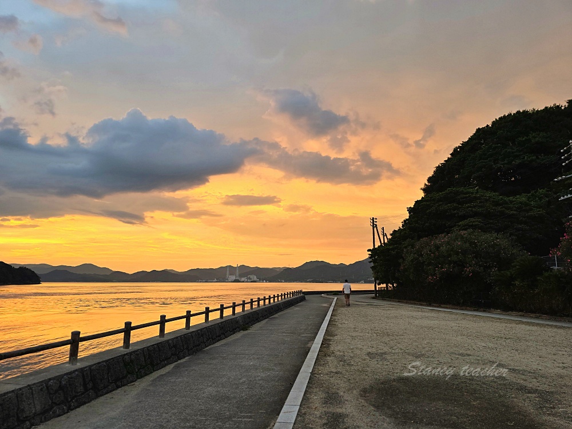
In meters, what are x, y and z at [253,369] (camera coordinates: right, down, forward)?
(-0.75, 3.61, 9.03)

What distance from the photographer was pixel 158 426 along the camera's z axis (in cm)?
552

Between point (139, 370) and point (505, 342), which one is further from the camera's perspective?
point (505, 342)

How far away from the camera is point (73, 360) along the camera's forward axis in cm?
690

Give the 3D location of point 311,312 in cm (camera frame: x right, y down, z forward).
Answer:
(176, 674, 2680)

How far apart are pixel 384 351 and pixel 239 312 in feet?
33.3

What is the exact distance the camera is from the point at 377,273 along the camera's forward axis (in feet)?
157

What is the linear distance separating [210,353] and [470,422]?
7607 mm

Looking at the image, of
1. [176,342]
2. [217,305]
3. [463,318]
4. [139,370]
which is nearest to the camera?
[139,370]

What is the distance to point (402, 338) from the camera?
13219mm

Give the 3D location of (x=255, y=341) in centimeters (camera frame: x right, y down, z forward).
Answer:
(-107, 441, 1349)

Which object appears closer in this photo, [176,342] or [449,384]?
[449,384]

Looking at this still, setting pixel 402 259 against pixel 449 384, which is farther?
pixel 402 259

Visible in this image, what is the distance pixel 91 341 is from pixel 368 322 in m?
20.6

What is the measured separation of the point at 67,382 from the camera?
20.8 ft

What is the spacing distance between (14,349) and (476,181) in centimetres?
5373

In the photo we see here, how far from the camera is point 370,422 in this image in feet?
18.2

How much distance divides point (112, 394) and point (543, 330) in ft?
50.6

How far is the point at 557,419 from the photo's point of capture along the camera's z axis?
5.69 metres

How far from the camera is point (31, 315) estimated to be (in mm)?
50500

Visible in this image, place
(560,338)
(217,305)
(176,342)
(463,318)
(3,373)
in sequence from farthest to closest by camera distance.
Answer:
(217,305), (463,318), (3,373), (560,338), (176,342)

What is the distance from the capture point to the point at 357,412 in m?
5.98

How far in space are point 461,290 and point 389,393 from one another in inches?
915
